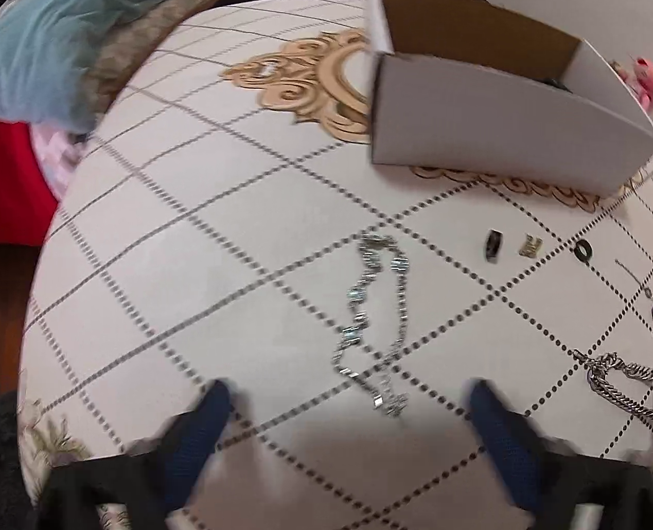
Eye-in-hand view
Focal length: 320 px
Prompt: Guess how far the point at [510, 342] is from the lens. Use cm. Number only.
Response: 12.6

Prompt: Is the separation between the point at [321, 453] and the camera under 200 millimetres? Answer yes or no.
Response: Yes.

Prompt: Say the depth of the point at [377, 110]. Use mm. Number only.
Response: 130

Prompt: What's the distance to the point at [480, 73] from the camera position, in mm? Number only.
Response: 101

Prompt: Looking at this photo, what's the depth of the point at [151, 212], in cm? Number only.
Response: 16.2

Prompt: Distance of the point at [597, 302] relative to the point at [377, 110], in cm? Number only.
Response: 15.9

